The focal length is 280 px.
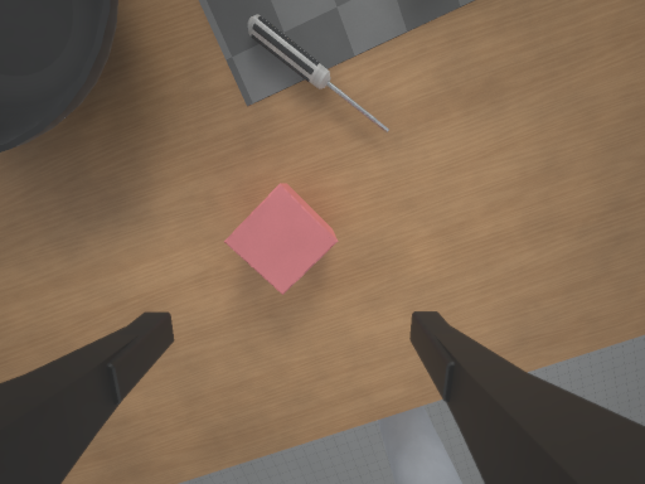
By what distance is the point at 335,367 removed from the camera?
22.3cm

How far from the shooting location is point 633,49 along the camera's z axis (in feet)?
0.603

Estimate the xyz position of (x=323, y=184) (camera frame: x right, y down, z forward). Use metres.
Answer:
(0.000, -0.040, 0.194)

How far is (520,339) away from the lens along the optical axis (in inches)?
8.85

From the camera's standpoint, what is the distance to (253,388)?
0.224 meters

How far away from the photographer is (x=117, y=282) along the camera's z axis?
0.662ft

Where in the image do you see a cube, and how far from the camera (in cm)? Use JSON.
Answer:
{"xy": [282, 238], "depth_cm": 15.4}

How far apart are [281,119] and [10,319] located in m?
0.246

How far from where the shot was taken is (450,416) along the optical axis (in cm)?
116.5

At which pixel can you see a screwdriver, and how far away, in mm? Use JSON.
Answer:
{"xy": [299, 61], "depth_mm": 165}

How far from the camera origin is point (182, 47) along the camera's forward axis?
0.568ft

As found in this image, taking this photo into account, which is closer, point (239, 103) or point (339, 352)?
point (239, 103)

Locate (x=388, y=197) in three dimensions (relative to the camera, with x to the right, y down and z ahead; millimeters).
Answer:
(47, -32, 197)

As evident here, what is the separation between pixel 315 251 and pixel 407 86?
0.126m

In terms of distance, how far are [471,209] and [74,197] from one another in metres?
0.277

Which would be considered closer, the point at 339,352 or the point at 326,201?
the point at 326,201

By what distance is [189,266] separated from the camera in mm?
202

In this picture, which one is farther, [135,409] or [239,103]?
[135,409]

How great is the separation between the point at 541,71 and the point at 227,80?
0.676 feet
